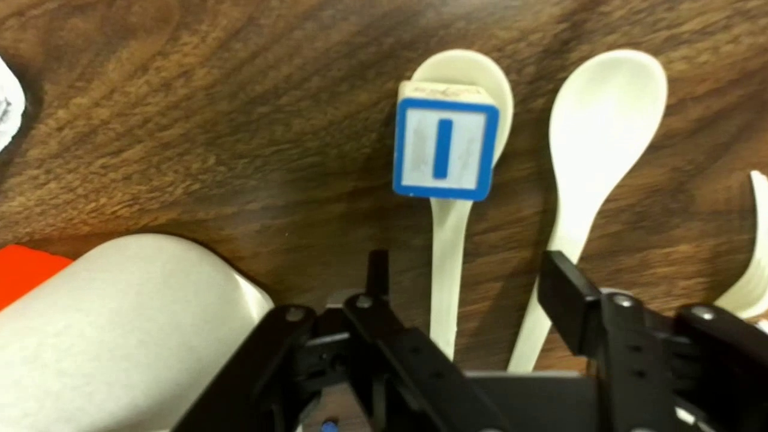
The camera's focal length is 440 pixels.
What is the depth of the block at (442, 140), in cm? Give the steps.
Physical size ~ 2.8 cm
Edge pixels: (395, 137), (494, 144)
Size in the image = sqrt((494 - 395)**2 + (144 - 137)**2) = 99 px
Distance = focal length * physical size / size in the image = 440 * 2.8 / 99 = 12.4 cm
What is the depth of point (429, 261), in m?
0.184
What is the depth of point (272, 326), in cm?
11.1
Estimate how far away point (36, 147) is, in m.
0.171
